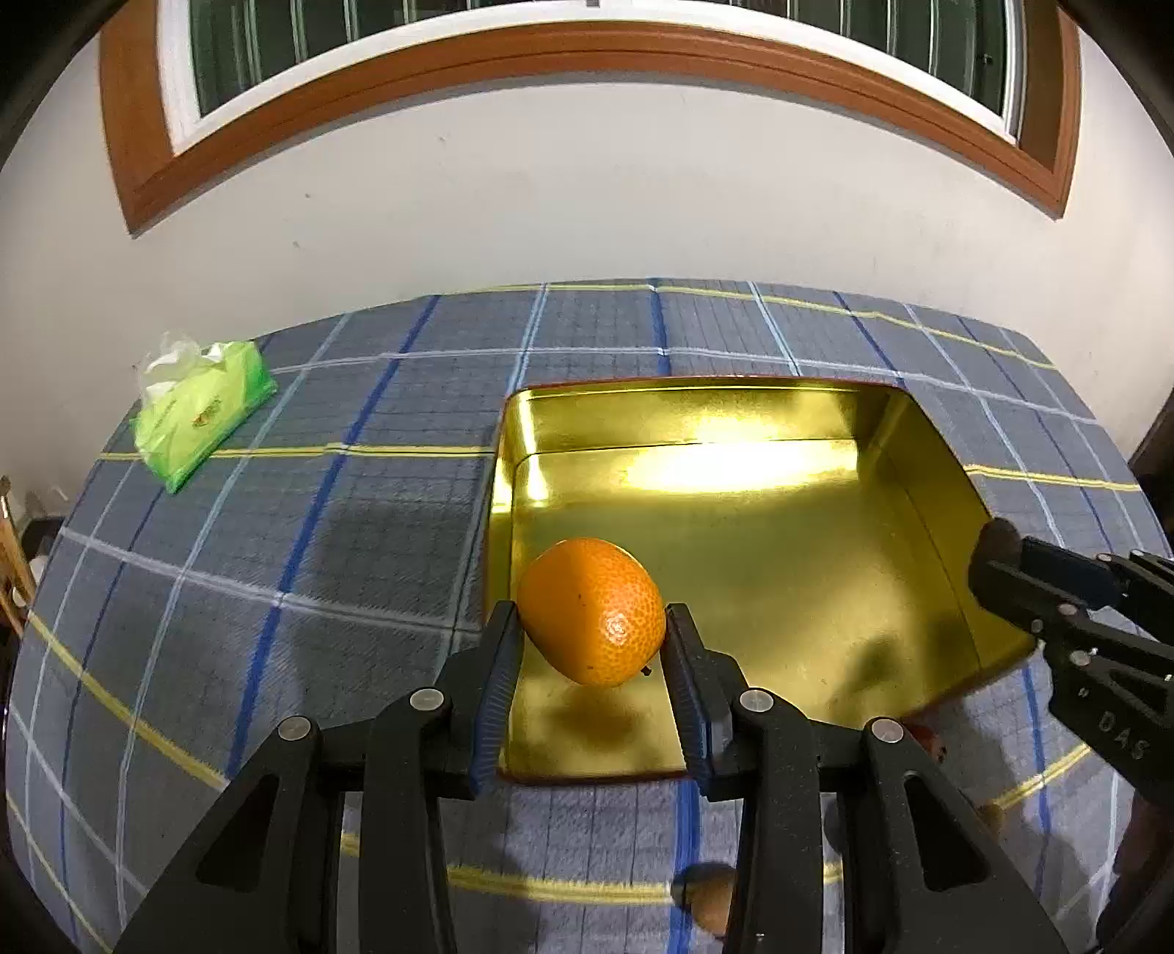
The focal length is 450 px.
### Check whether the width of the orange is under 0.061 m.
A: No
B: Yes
B

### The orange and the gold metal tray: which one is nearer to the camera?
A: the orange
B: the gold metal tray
A

